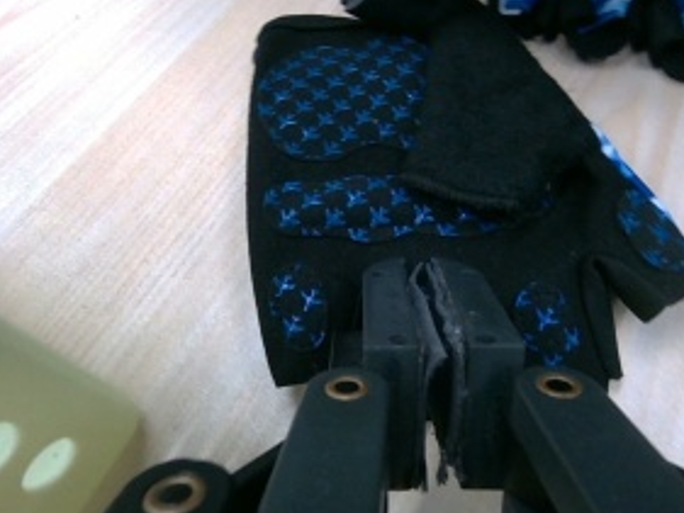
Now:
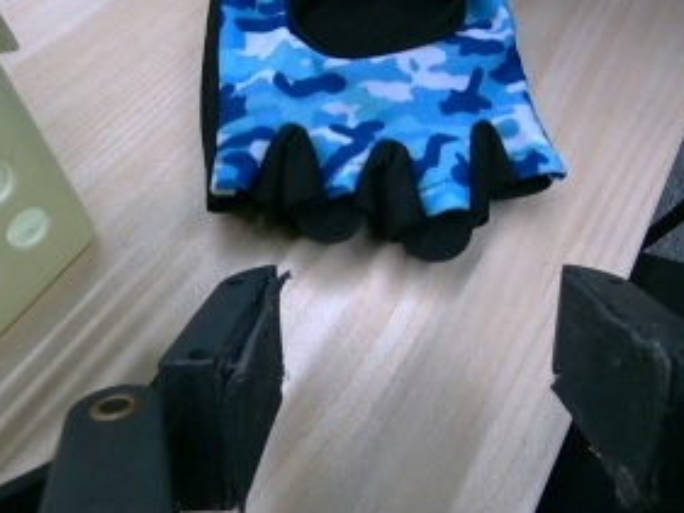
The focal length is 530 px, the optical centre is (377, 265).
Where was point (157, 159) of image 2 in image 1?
[204, 301]
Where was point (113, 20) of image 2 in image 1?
[144, 120]
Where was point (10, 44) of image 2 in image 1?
out of view
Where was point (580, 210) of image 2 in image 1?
out of view
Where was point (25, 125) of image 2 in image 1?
[20, 368]
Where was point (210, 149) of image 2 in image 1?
[265, 299]
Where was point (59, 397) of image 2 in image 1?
out of view
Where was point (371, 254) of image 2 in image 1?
hidden
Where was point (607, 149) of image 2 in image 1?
out of view
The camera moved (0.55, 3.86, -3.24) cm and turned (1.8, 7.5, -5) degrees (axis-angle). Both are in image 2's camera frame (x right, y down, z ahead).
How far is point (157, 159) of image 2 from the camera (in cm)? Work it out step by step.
Match in image 1: (204, 301)
Lens distortion: small
With the camera's turn undone = (204, 301) rotated by (-1.8, -7.5, 5) degrees = (119, 301)
Shift in y = 301 - 159 = 142 px
Pixels from centre = 301 - 265 = 36 px
Depth = (focal length * move down - pixels from centre * move ahead) / shift = (530 * 3.86 - 36 * (-3.24)) / 142 = (2045.8 - (-116.64)) / 142 = 2162.44 / 142 = 15.2 cm
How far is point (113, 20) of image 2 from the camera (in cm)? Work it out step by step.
Match in image 1: (144, 120)
Lens distortion: small
With the camera's turn undone = (144, 120) rotated by (-1.8, -7.5, 5) degrees = (72, 105)
Shift in y = 105 - 20 = 85 px
Pixels from centre = 105 - 265 = -160 px
Depth = (focal length * move down - pixels from centre * move ahead) / shift = (530 * 3.86 - (-160) * (-3.24)) / 85 = (2045.8 - 518.4) / 85 = 1527.4 / 85 = 18.0 cm
